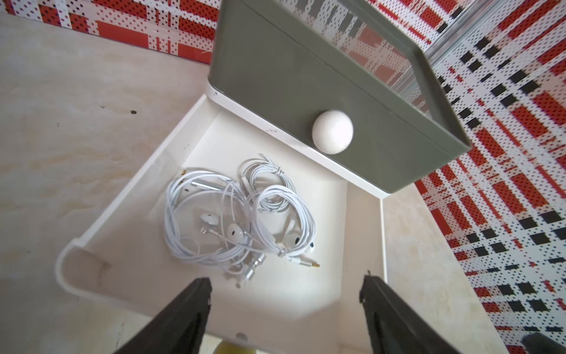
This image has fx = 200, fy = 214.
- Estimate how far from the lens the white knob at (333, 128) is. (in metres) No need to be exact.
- 0.13 metres
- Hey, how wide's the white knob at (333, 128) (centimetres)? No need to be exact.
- 3 centimetres
